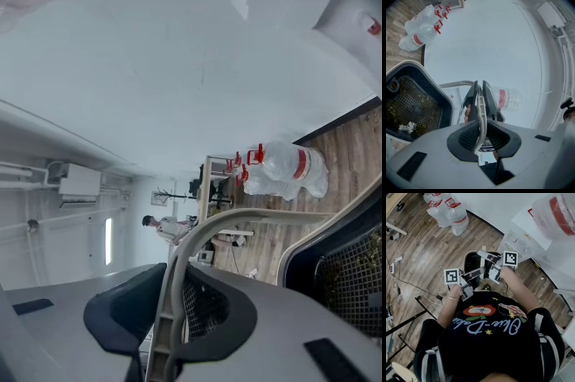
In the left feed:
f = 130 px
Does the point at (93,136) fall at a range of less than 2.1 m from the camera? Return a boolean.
True
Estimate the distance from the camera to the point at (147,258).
3.36 m.
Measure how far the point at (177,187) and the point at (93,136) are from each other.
2.52 m.
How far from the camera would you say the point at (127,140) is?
1.14 m.
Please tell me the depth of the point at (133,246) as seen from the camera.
3.43 m.
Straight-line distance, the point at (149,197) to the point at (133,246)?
1.54 m.
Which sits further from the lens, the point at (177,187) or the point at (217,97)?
The point at (177,187).
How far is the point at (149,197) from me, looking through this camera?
3.47 m.
